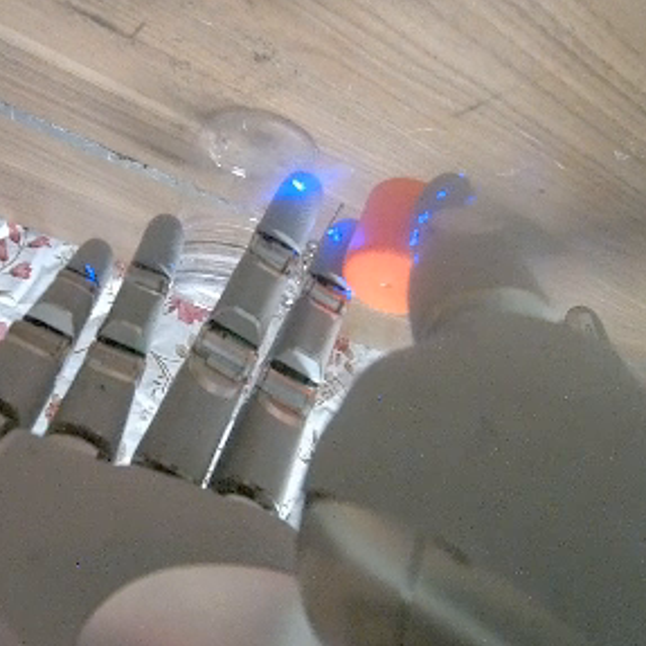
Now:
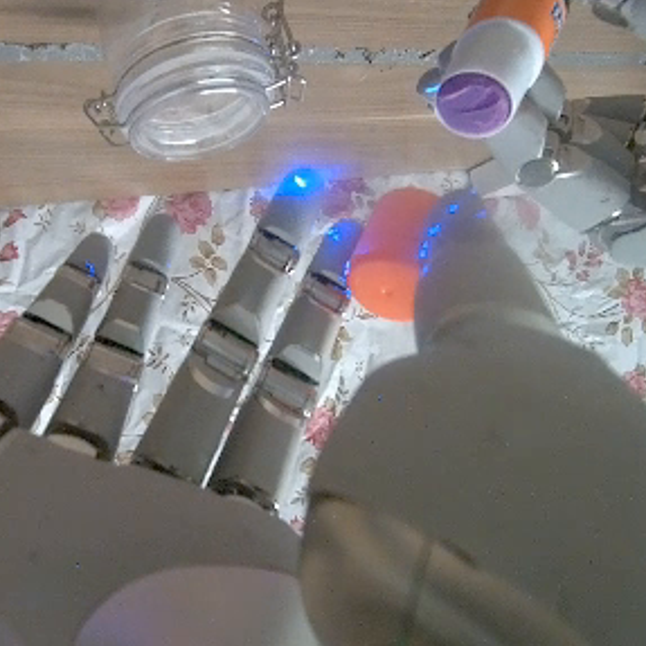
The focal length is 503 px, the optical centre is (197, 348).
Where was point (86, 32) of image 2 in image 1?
[167, 165]
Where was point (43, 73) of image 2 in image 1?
[119, 171]
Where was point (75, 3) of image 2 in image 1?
[167, 146]
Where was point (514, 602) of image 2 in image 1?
on the gripper
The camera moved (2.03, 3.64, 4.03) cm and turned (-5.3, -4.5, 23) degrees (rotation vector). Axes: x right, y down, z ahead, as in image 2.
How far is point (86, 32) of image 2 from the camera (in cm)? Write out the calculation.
Match in image 1: (167, 165)
Lens distortion: small, but non-square pixels can throw off triangulation
Depth by eye ≈ 29.5 cm
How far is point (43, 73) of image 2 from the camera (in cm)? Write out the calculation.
Match in image 1: (119, 171)
Lens distortion: small, but non-square pixels can throw off triangulation
Depth by eye ≈ 32.5 cm
